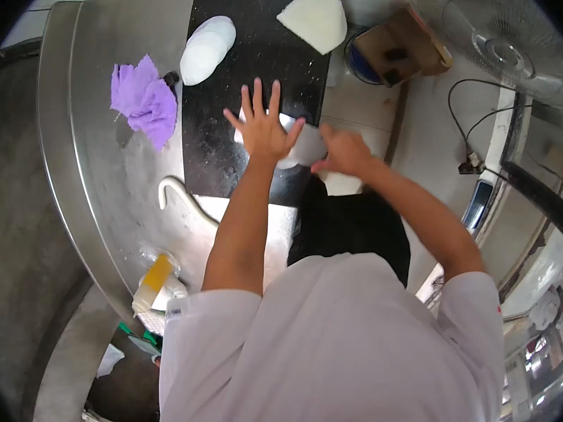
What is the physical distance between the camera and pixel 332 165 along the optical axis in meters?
0.419

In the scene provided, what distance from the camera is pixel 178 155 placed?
48.8cm

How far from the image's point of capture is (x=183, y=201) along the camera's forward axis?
0.571m

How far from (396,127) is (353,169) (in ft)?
3.085

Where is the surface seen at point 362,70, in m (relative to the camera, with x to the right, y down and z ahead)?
(0.383, -0.687, 0.831)

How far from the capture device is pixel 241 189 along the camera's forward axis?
13.09 inches

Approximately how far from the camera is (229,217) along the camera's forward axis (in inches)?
11.59

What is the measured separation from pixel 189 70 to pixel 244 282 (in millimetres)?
443

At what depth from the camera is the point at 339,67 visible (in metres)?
0.981

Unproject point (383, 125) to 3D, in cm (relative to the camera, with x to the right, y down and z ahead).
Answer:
(58.1, -49.8, 107.5)

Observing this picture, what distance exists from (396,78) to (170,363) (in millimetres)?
1169

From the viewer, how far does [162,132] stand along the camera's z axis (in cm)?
47.0

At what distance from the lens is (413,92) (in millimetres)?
804

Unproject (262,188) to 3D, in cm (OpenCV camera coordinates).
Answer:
(-3.2, -3.7, 36.3)

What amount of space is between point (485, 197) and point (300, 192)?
0.603 meters

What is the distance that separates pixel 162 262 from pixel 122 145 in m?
0.439

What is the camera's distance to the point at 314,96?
1.294ft
